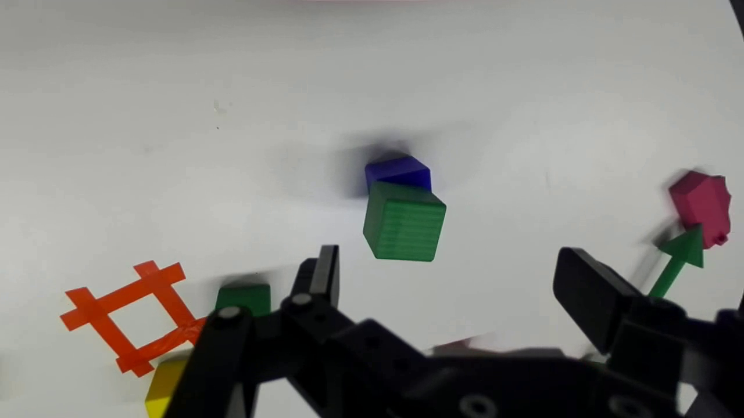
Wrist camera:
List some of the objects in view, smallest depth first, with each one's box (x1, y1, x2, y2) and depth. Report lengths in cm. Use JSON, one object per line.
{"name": "green cube", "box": [363, 182, 446, 261], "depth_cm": 31.5}
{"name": "blue cube", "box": [365, 156, 432, 192], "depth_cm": 35.7}
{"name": "dark pink object", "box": [669, 171, 731, 249], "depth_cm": 47.3}
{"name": "green arrow", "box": [649, 224, 703, 298], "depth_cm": 48.3}

